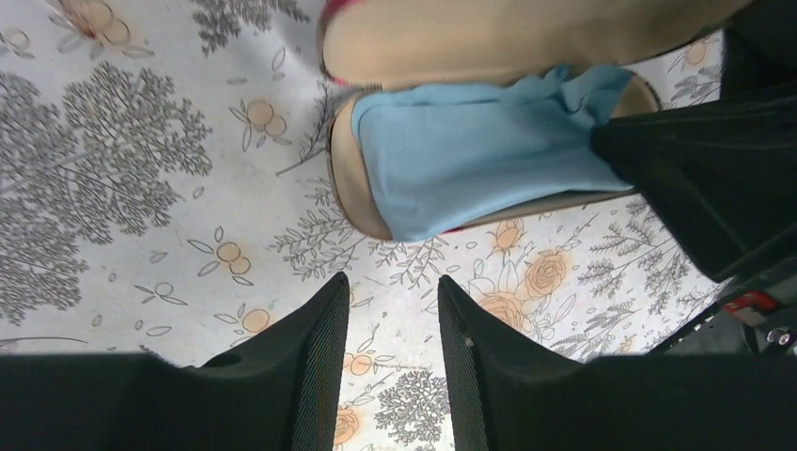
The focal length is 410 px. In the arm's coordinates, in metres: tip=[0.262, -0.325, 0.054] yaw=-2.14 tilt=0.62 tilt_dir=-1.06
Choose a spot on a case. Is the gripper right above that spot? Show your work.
Case: at (402, 44)
Going straight down, the gripper lands at: (363, 238)
Gap right in the picture ≈ 0.012 m
Gap up in the picture ≈ 0.083 m
Picture right, in the arm's axes = (cos(yaw), sin(yaw)) = (cos(-2.14), sin(-2.14)) = (-0.539, -0.842)
Picture up, in the arm's axes = (-sin(yaw), cos(yaw)) = (0.842, -0.539)
Move = gap right × picture right + gap up × picture up = 0.012 × (-0.539, -0.842) + 0.083 × (0.842, -0.539) = (0.063, -0.055) m
Target = tip + move = (0.262, -0.325) + (0.063, -0.055) = (0.325, -0.380) m
Length of the move = √(0.063² + (-0.055)²) = 0.084 m
Lined up (within 0.02 m)? 0.084 ≥ 0.02, so no
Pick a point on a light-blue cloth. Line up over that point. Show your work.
Light-blue cloth: at (474, 147)
Going straight down, the gripper lands at: (363, 238)
Gap right in the picture ≈ 0.045 m
Gap up in the picture ≈ 0.043 m
Picture right, in the arm's axes = (cos(yaw), sin(yaw)) = (cos(-2.14), sin(-2.14)) = (-0.539, -0.842)
Picture up, in the arm's axes = (-sin(yaw), cos(yaw)) = (0.842, -0.539)
Move = gap right × picture right + gap up × picture up = 0.045 × (-0.539, -0.842) + 0.043 × (0.842, -0.539) = (0.012, -0.061) m
Target = tip + move = (0.262, -0.325) + (0.012, -0.061) = (0.274, -0.386) m
Length of the move = √(0.012² + (-0.061)²) = 0.062 m
Lined up to begin with (within 0.02 m)? 0.062 ≥ 0.02, so no
